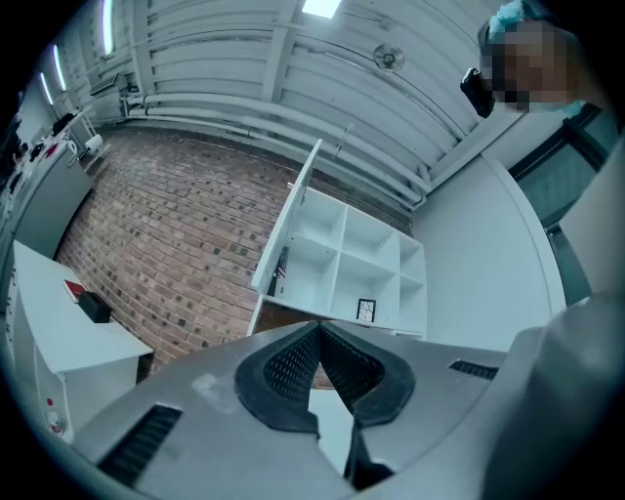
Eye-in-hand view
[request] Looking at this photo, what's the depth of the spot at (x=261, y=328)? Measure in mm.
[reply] Close to 728 mm.
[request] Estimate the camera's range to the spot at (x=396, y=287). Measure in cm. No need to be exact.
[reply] Looks like 77 cm.
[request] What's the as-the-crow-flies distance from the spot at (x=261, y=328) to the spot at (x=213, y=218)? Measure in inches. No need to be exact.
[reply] Best guess: 30 in.
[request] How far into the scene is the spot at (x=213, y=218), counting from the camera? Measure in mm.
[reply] About 864 mm.
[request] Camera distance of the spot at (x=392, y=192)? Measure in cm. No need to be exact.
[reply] The spot at (x=392, y=192) sits about 139 cm away.
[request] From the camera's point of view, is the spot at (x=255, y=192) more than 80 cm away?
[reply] yes
